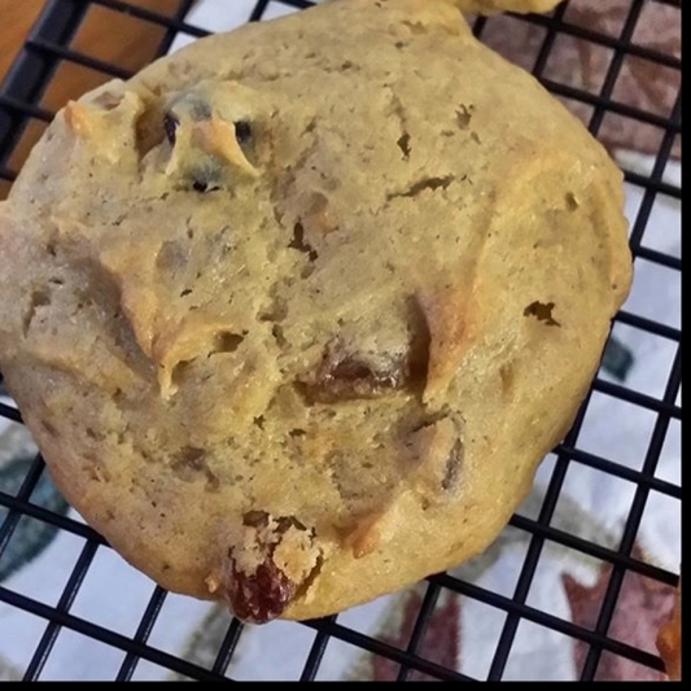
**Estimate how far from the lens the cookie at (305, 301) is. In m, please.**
approximately 0.196 m

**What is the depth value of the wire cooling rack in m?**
approximately 0.216 m

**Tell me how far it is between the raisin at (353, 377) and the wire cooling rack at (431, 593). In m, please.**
approximately 0.036 m

